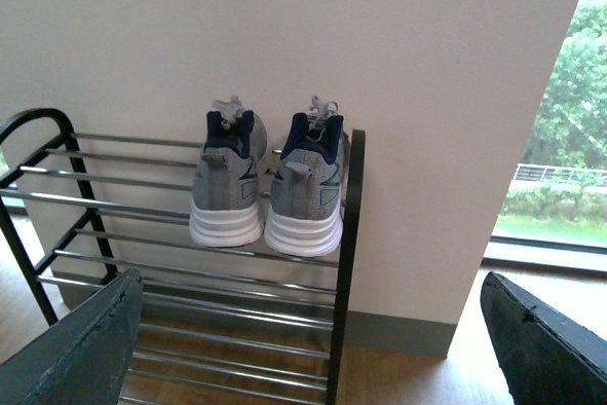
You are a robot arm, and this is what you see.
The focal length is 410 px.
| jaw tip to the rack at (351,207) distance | 14.3 inches |
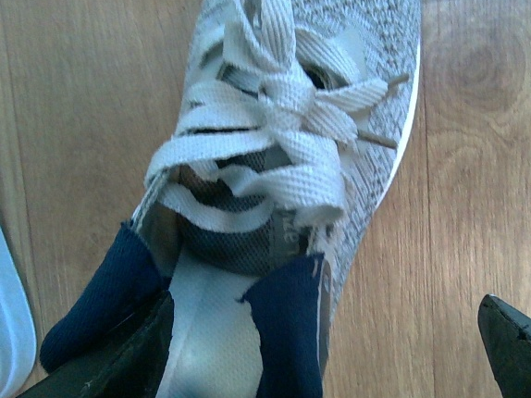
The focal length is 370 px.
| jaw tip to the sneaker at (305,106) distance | 2.0 inches |
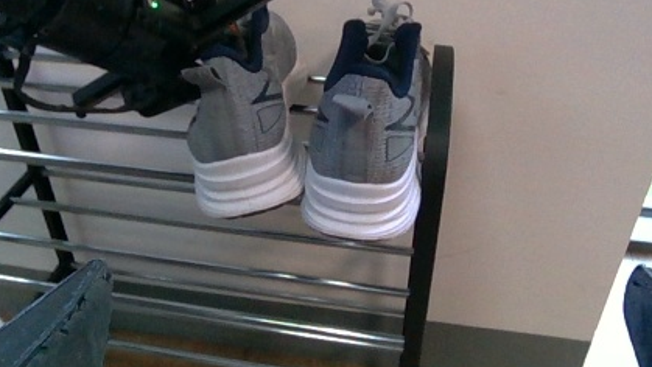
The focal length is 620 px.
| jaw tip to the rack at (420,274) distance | 16.6 inches |
